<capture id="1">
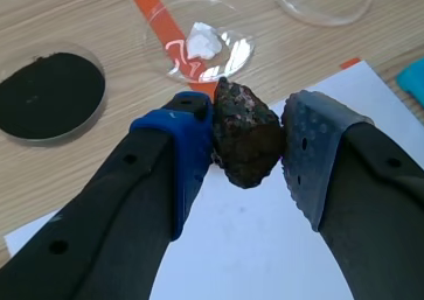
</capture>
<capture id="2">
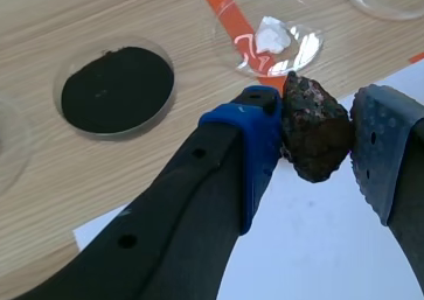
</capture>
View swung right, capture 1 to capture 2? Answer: No
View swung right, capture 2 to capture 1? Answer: Yes
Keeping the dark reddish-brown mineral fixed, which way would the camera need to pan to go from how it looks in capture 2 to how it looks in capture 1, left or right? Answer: Right
